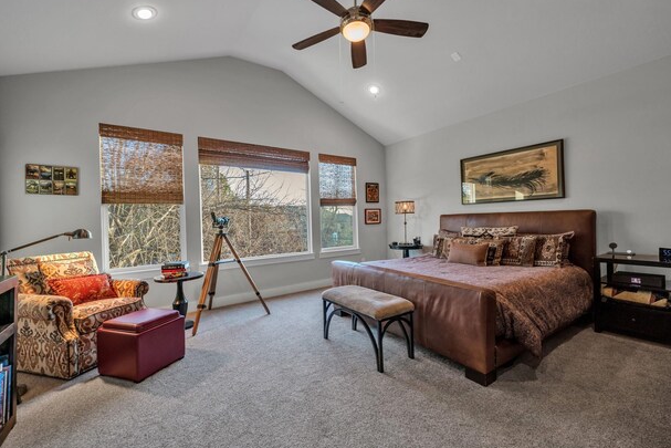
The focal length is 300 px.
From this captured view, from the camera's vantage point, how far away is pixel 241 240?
4.54m

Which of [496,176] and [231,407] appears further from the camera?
[496,176]

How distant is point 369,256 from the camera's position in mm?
5805

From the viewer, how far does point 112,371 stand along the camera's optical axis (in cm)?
232

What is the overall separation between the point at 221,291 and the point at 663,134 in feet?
17.5

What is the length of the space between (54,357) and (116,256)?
4.98ft

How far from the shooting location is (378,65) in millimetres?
4043

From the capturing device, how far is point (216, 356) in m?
2.67

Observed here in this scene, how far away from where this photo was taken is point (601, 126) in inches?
134

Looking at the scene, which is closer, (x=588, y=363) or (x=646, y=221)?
(x=588, y=363)

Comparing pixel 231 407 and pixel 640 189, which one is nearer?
pixel 231 407

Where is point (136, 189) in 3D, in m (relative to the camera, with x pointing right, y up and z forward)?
(-2.39, 0.41, 3.63)

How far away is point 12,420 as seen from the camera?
1.77 m

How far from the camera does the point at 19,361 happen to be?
2393 mm

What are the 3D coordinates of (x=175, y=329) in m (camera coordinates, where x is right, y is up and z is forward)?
(-1.35, -0.88, 2.56)

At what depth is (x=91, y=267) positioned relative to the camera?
301 centimetres

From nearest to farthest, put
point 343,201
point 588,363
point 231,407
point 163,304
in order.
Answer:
1. point 231,407
2. point 588,363
3. point 163,304
4. point 343,201

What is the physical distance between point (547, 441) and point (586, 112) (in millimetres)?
3576

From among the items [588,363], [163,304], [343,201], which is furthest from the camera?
[343,201]

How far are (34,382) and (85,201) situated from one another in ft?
6.02

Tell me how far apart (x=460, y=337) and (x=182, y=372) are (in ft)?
7.04

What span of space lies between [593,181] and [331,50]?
11.7ft

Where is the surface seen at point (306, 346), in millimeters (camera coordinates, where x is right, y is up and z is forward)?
(-265, -1131, 2814)
